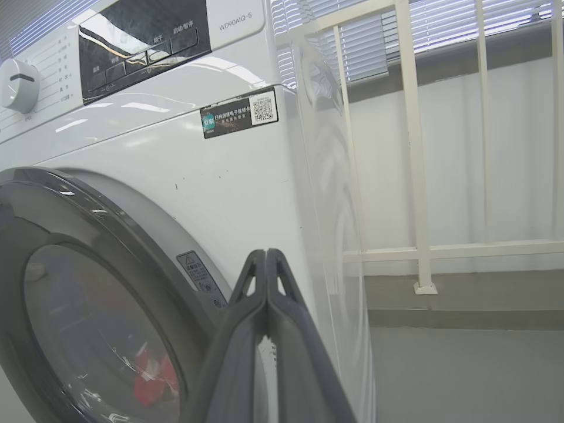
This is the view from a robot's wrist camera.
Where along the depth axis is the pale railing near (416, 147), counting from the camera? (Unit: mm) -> 949 millimeters
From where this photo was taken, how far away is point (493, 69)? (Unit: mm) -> 881 millimeters
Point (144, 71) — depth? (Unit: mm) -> 241 millimeters
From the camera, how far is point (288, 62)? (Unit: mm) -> 222 millimeters
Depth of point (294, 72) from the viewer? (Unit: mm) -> 232 millimeters
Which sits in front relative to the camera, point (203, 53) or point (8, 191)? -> point (203, 53)
